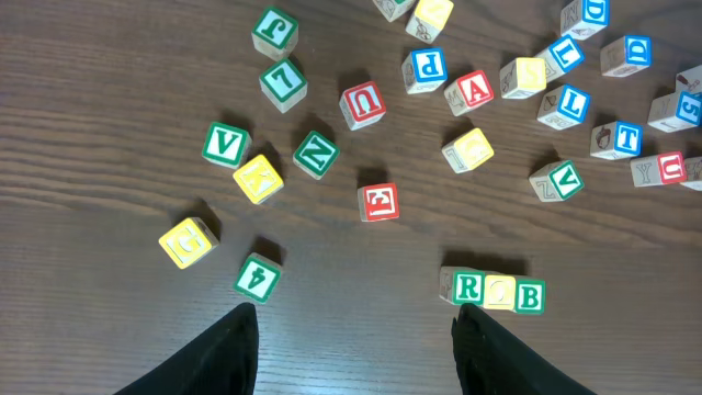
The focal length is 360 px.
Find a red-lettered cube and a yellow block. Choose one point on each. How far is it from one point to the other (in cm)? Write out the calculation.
Red-lettered cube: at (378, 206), depth ≈ 30.7 cm
Yellow block: at (257, 177), depth ≈ 29.2 cm
Offset in the image plane ≈ 10.3 cm
Depth offset = 30.7 - 29.2 = 1.5 cm
Straight-line distance = sqrt(offset in the image plane^2 + depth offset^2) = sqrt(10.3^2 + 1.5^2) = 10.4 cm
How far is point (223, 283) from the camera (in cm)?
31.2
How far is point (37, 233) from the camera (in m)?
0.29
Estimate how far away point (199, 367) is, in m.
0.06
